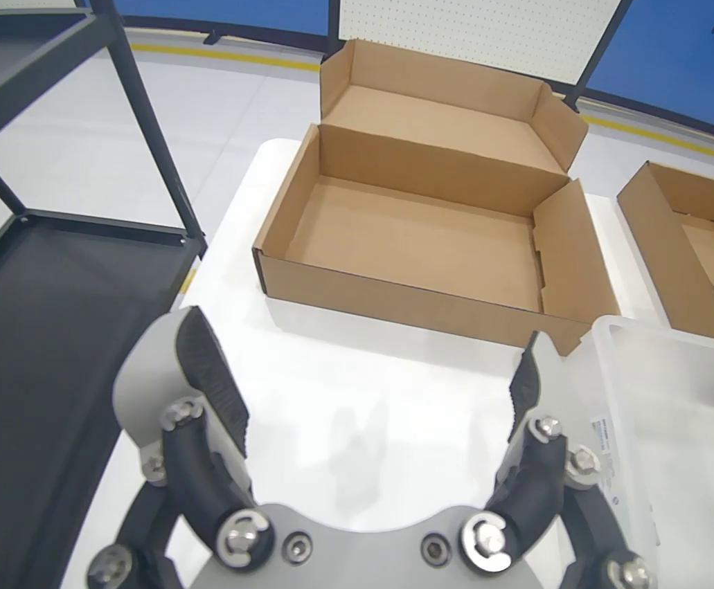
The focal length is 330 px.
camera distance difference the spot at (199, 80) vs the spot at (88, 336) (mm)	1310
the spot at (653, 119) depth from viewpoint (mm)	1970
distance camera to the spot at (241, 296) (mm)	325
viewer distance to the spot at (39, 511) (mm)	269
